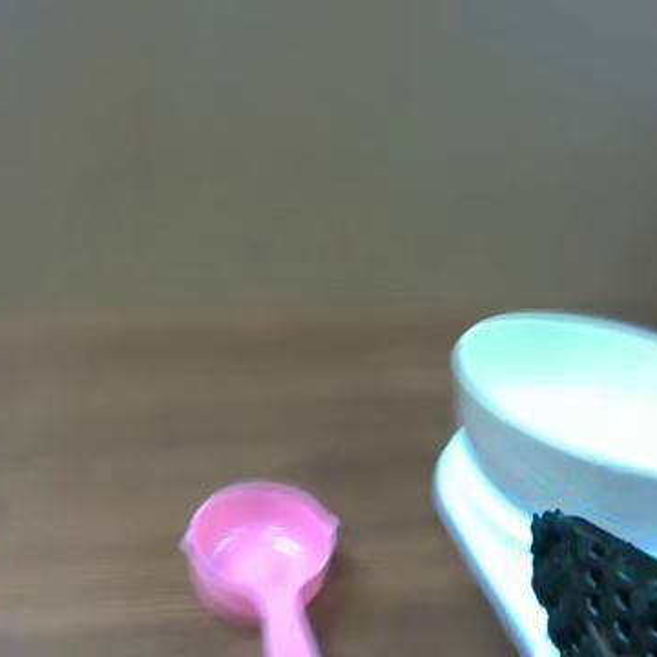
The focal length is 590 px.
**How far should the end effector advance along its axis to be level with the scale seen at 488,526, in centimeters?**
17.4 cm

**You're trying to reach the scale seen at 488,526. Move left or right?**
right

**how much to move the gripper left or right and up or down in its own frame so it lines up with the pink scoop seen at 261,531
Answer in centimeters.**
0.6 cm to the left and 17.6 cm down

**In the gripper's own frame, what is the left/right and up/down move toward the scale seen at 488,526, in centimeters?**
11.8 cm to the right and 16.8 cm down

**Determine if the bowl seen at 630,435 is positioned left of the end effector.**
no

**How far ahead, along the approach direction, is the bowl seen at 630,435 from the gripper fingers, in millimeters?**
241 mm

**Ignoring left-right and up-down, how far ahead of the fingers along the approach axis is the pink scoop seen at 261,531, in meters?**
0.178 m

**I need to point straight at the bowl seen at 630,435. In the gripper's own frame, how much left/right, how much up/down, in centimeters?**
23.1 cm to the right and 15.6 cm down

